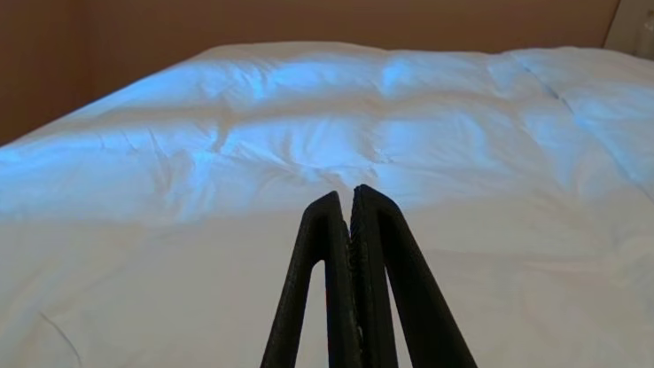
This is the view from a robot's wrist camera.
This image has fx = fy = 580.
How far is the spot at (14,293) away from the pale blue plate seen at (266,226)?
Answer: I'd need a view that shows the pale blue plate, and this one doesn't.
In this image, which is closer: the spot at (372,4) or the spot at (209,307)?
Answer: The spot at (209,307).
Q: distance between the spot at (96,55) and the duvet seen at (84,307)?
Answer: 252.4 cm.
